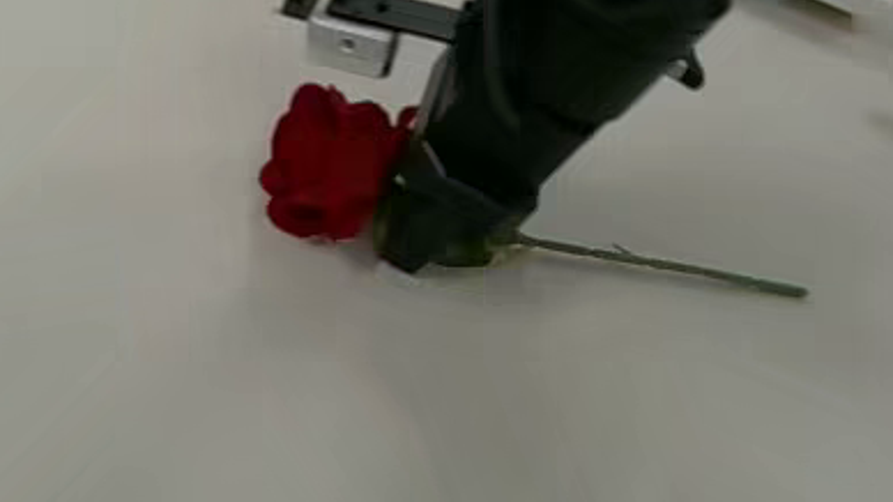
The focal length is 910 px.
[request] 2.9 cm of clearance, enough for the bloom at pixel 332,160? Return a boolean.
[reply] False
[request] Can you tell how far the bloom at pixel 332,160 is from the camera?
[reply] The picture puts the bloom at pixel 332,160 at a depth of 44.3 cm.
